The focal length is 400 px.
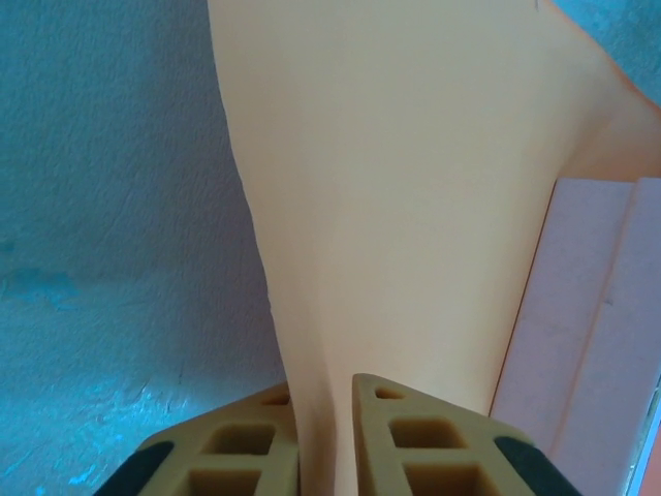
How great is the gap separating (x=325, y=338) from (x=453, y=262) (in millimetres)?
72

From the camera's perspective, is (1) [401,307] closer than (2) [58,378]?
No

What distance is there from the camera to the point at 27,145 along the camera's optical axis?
9.9 centimetres

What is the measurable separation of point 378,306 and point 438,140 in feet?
0.240

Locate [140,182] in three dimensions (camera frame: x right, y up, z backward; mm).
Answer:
(-53, 18, -114)

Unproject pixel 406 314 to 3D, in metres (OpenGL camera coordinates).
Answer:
(0.035, -0.030, -0.177)

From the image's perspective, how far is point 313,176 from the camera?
0.461ft

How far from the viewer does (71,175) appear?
0.105 m

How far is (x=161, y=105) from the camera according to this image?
4.43 inches

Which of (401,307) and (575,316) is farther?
(575,316)

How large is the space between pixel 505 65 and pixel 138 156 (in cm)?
15.8

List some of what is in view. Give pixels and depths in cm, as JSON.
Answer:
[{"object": "gift box", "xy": [594, 341], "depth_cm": 18.6}]

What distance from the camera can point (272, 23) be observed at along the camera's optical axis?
0.122m

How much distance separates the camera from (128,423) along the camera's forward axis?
0.127m

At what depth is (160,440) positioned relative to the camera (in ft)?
0.212

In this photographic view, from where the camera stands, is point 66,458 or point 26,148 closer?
point 26,148

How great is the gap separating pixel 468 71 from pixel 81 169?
0.148 m

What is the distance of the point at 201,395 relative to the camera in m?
0.138
